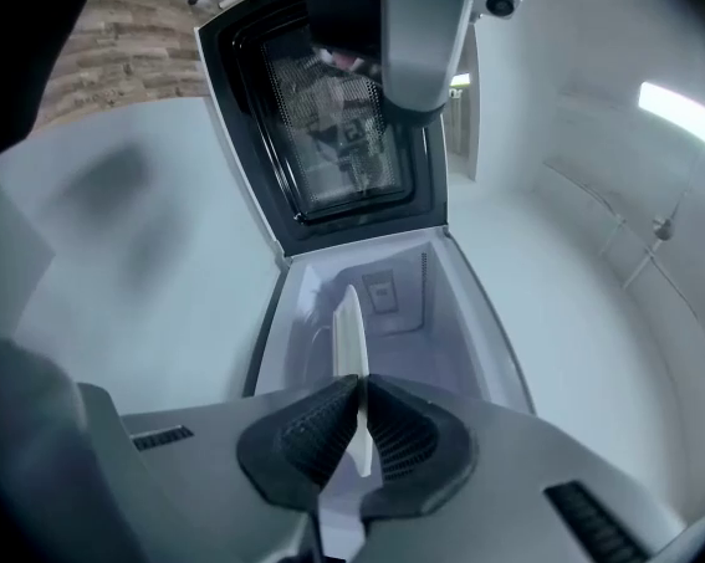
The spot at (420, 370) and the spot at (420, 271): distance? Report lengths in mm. 237 millimeters
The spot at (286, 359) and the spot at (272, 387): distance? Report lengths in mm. 31 millimeters
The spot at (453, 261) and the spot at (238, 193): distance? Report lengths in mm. 287 millimeters
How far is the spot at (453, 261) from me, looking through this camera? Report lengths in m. 0.203 meters
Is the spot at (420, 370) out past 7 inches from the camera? yes
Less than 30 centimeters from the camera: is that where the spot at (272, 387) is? yes
